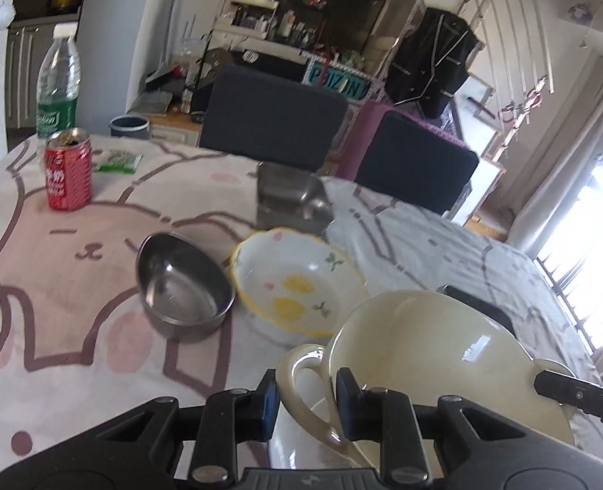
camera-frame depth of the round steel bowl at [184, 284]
about 13.2 inches
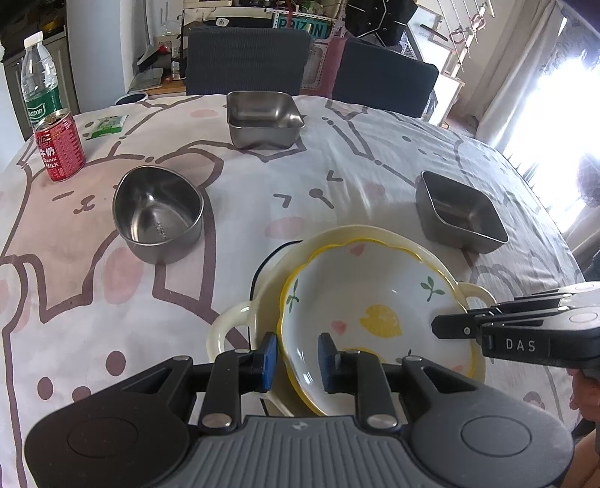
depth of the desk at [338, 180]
about 14.2 inches
